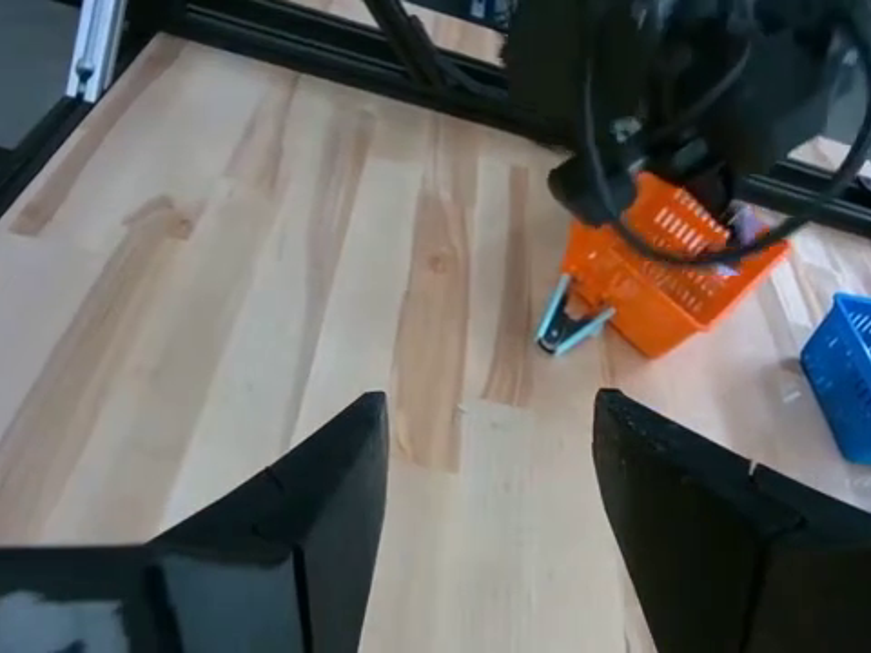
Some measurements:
**Along the approach direction, how far is the orange basket near (670, 300) past the fingertips, in centimeters? Format: JSON**
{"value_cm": 25.0}

**Tell the distance of the fingers tips to the blue basket near (868, 323). Answer in centimeters. Format: JSON**
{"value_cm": 42.6}

**Relative to the hand, does the orange basket near (670, 300) fall on the left or right? Format: JSON**
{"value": "right"}

